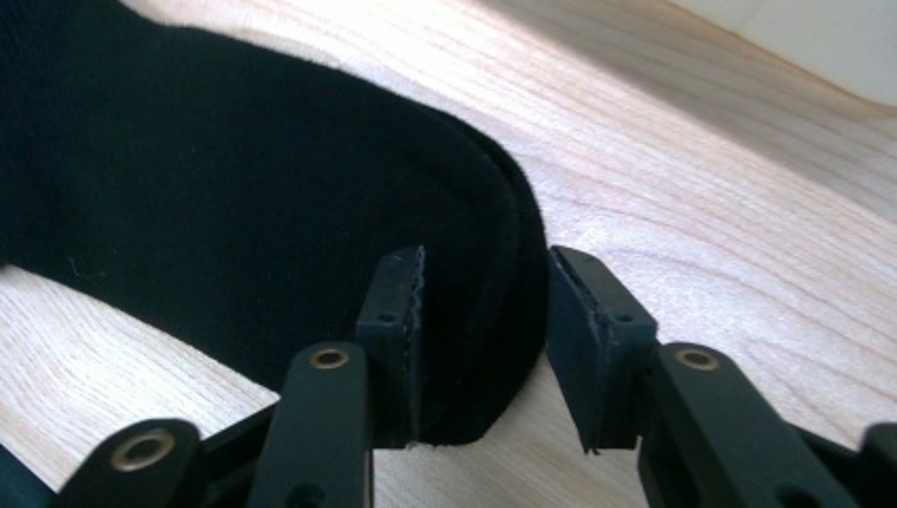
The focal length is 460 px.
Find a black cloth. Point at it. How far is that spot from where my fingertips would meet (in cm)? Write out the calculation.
Where the fingertips would meet: at (484, 280), depth: about 11.2 cm
Black cloth: at (223, 174), depth: about 11.2 cm
Ahead = object depth - fingertip depth = 11.2 - 11.2 = 0.0 cm
Right of the fingertips: about -6.4 cm
Down from the fingertips: about -2.6 cm
Straight-line distance = sqrt(ahead^2 + right^2 + down^2) = sqrt(0.0^2 + (-6.4)^2 + (-2.6)^2) = 6.9 cm
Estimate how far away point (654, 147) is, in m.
0.118
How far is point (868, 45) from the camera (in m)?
0.097
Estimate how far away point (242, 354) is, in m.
0.103
